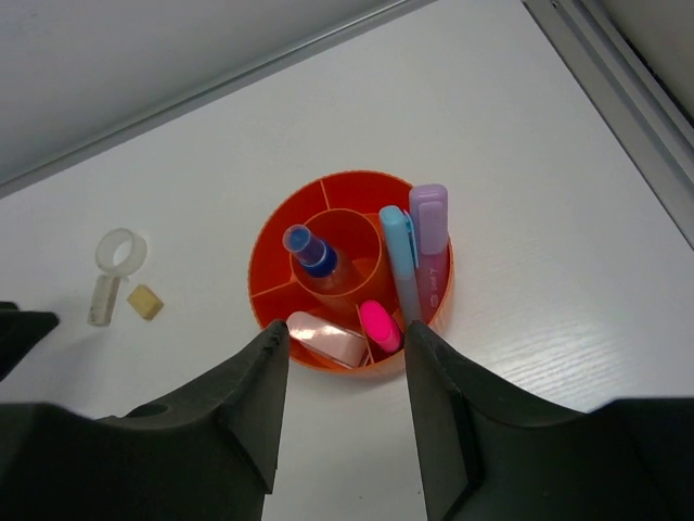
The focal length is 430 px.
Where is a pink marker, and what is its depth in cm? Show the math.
Pixel: (378, 323)
Opposite edges: (361, 305), (397, 348)
Size in pixels = √((397 − 361)² + (348 − 305)²) = 56 px
Physical size ≈ 3.5 cm
Distance = focal length × physical size / size in pixels = 430 × 3.5 / 56 = 26.9 cm
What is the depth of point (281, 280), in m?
0.335
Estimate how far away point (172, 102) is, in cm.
55.7
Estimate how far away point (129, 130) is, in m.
0.556
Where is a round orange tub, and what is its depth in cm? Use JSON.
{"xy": [271, 239], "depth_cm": 33.0}
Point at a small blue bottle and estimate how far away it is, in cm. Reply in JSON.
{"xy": [311, 251], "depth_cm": 24.4}
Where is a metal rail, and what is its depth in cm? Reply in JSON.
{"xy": [624, 65], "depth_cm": 42.3}
